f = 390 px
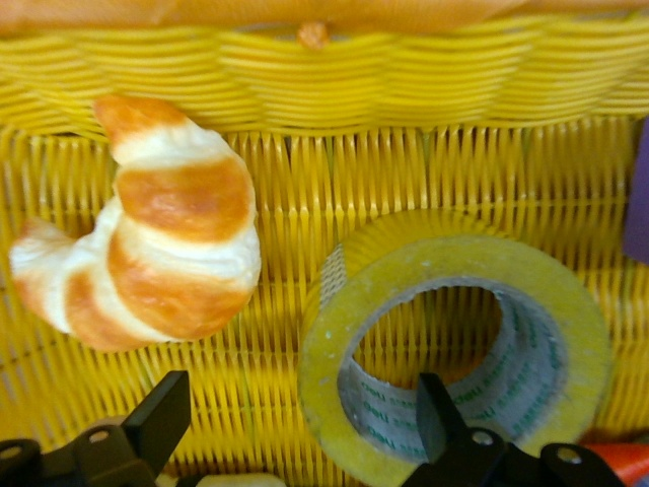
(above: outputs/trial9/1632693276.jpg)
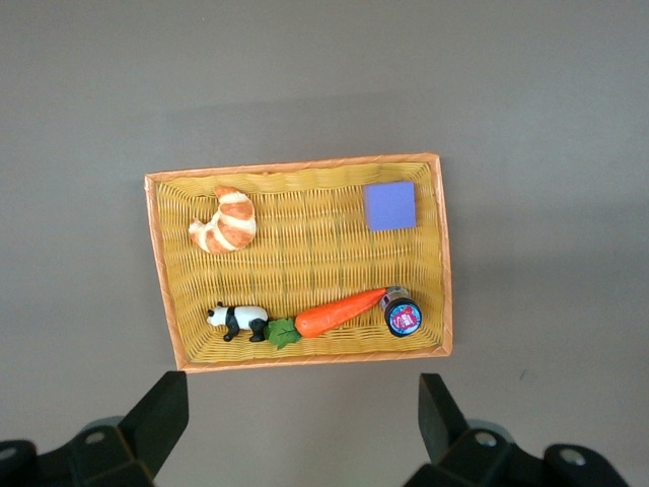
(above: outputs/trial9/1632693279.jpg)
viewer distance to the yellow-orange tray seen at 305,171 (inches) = 21.0
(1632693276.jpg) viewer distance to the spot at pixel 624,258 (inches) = 7.1
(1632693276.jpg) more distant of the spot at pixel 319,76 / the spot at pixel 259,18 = spot at pixel 319,76
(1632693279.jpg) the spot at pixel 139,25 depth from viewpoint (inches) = 21.7
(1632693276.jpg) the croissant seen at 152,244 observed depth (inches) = 5.0
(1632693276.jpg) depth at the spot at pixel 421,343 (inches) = 7.5
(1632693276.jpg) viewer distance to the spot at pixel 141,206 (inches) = 5.0
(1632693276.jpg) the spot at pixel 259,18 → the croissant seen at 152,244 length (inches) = 3.0
